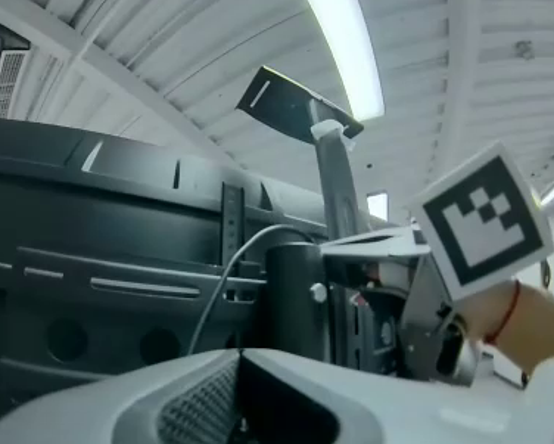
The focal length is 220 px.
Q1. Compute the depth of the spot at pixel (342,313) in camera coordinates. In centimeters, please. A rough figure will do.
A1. About 24 cm.

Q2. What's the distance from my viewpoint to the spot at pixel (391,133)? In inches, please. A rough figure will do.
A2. Approximately 74 in.

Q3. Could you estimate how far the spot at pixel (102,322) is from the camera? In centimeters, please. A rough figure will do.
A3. Around 11 cm.

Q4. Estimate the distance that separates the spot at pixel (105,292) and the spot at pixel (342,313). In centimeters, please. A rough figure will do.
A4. About 23 cm apart.

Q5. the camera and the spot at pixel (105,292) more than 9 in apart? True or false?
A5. false

